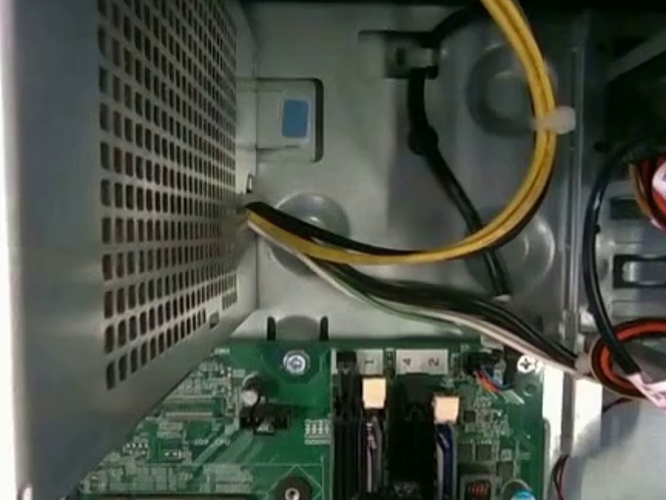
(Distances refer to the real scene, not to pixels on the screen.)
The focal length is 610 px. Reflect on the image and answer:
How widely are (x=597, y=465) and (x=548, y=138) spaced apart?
138 millimetres

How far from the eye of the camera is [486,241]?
145 millimetres

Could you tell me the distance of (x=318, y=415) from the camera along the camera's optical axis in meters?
0.194

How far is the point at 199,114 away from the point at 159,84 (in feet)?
0.089

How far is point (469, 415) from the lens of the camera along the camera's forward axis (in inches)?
7.61

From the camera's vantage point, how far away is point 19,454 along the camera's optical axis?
1.98 inches

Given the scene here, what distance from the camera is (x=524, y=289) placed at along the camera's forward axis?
0.203m

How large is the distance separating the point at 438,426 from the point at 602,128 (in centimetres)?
10.8

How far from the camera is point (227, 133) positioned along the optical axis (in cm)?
15.1

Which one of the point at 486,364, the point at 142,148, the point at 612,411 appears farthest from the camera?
the point at 612,411

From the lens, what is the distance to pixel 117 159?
0.076 meters

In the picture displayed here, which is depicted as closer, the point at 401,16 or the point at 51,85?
the point at 51,85

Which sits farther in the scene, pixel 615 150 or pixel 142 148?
pixel 615 150

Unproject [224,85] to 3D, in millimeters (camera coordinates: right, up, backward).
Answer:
(-26, 39, -147)

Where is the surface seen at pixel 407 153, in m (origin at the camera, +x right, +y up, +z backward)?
(0.025, 0.032, -0.202)

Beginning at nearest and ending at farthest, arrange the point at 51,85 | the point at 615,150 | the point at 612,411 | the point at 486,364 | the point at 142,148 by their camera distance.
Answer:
the point at 51,85 < the point at 142,148 < the point at 615,150 < the point at 486,364 < the point at 612,411

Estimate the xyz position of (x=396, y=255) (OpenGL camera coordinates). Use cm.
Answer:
(1.7, -0.1, -15.9)

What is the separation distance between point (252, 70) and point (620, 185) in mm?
118

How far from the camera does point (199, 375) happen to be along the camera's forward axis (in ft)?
0.636

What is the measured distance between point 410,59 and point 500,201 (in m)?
0.054

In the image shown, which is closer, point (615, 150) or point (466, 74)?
point (615, 150)

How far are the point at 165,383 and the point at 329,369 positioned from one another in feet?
0.343

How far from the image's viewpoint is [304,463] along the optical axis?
0.637ft
